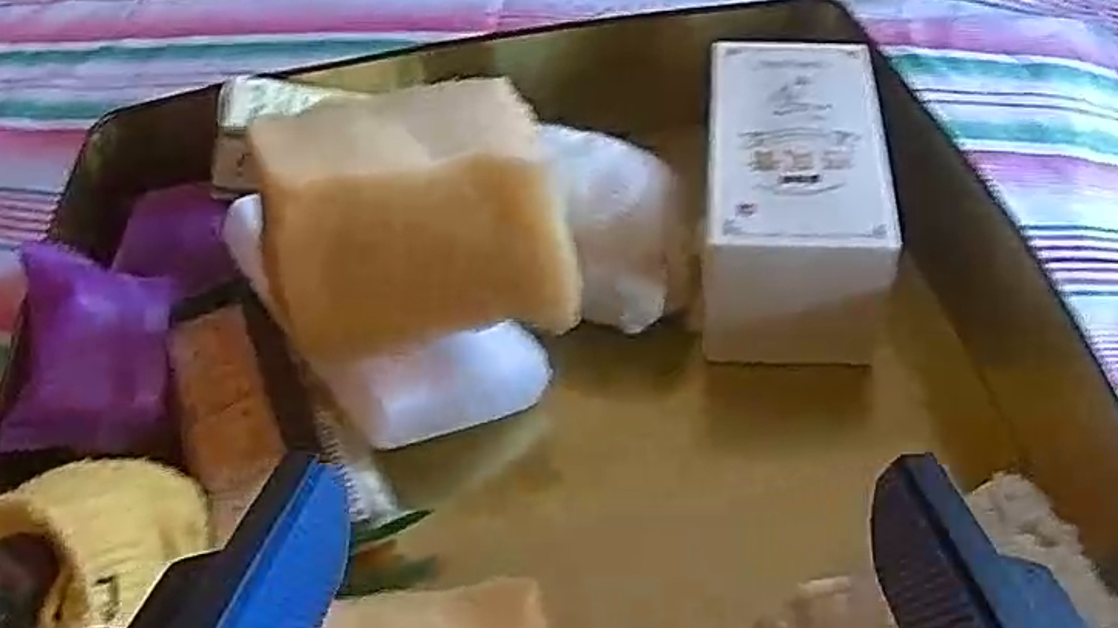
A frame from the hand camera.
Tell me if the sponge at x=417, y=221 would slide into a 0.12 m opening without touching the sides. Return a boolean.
true
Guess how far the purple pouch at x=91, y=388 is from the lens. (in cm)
22.7 cm
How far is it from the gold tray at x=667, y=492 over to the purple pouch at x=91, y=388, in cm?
16.2 cm
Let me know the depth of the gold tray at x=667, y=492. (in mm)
257 mm
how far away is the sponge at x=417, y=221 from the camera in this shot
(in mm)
216 mm
